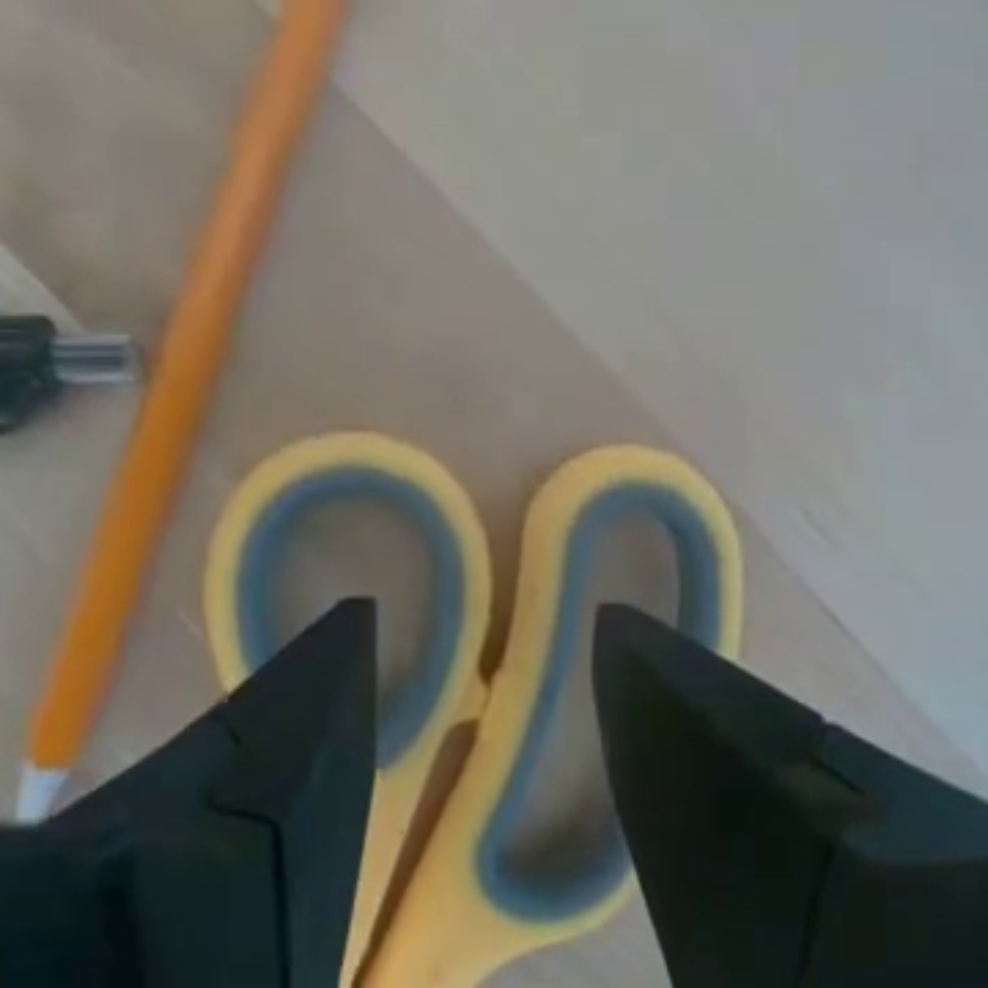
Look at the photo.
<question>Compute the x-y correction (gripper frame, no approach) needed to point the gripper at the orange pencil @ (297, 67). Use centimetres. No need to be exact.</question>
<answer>left: 2; up: 7</answer>
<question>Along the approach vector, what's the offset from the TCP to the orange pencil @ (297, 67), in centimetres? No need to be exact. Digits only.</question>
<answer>3</answer>
